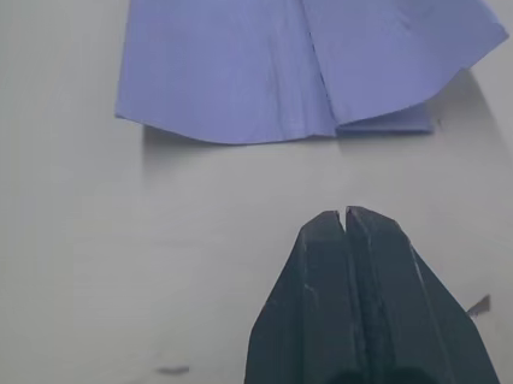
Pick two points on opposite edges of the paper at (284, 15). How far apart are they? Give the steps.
Actual span ≈ 9.9 cm
Edges: (129, 15), (494, 15)
Apparent span = 494 − 129 = 365 px
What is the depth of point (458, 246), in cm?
11.2
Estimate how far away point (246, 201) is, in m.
0.116
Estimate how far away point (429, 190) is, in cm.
11.9
